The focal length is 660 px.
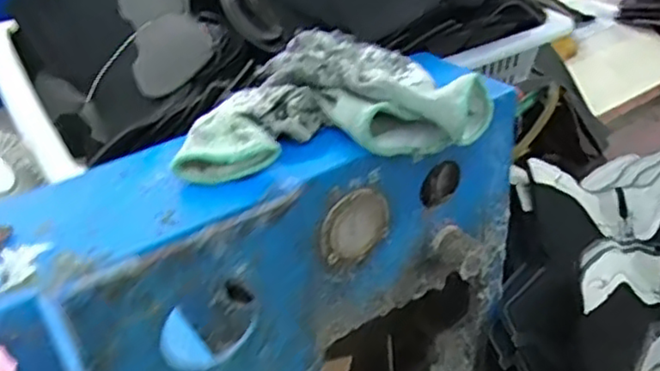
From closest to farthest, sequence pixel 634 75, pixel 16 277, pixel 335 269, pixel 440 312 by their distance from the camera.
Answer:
1. pixel 16 277
2. pixel 335 269
3. pixel 440 312
4. pixel 634 75

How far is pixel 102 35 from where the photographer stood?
2.467ft

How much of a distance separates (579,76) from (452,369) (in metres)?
0.985

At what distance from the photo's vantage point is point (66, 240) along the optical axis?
1.241 ft

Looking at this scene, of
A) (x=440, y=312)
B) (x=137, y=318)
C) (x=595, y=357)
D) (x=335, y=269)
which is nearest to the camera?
(x=137, y=318)

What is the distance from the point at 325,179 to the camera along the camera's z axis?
0.428 metres

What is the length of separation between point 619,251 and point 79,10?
2.057 ft

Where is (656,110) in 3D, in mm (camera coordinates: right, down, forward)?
(583, -134, 1179)

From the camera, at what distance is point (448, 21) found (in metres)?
0.591

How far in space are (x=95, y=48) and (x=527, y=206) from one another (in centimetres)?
50.9

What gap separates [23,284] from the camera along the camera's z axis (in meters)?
0.352

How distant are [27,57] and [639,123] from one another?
3.360 feet

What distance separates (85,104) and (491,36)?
1.373 ft

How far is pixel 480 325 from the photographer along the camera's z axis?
0.617 metres

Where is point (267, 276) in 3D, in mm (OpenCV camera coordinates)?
(-16, 23, 165)

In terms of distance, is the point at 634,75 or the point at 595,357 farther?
the point at 634,75

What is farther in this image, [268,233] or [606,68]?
[606,68]

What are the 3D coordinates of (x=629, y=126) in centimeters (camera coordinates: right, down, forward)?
(55.6, -10.9, 122.7)

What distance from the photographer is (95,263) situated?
0.364m

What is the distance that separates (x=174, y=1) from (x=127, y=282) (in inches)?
24.34

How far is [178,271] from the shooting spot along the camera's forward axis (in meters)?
0.148

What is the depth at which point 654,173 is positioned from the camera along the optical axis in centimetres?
75.5

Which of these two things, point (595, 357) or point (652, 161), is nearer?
point (595, 357)
